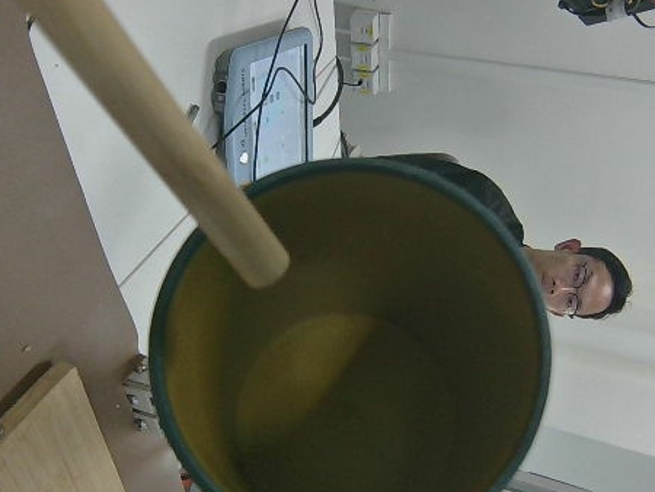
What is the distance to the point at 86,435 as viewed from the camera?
49.6 centimetres

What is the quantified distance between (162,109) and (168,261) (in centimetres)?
69.1

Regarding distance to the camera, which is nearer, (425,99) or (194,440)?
(194,440)

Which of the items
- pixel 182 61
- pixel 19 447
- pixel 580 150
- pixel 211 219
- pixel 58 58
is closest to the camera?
pixel 211 219

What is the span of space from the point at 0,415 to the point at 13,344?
0.155ft

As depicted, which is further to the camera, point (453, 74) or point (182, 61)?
point (453, 74)

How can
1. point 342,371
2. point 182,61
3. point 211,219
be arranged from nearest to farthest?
1. point 211,219
2. point 342,371
3. point 182,61

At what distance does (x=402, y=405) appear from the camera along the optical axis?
6.52 inches

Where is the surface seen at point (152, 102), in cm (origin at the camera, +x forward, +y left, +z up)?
(10.2, 2.6, 2.1)

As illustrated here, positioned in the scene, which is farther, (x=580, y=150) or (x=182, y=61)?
(x=580, y=150)

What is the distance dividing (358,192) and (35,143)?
344 millimetres

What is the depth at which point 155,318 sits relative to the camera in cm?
11.6

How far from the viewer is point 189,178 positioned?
4.31 inches

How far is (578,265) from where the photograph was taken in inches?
64.33

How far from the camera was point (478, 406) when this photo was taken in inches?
5.74

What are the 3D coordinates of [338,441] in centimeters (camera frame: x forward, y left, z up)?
(16.2, -0.3, -4.7)

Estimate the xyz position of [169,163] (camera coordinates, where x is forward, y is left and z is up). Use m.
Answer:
(0.107, 0.025, 0.013)

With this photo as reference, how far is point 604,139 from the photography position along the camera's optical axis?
7.669 ft

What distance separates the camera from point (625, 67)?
7.150 feet

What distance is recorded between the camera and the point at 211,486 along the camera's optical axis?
10.9 cm

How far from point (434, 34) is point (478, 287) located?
238.2cm

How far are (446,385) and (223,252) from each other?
7.2 centimetres

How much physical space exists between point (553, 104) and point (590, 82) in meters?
0.14
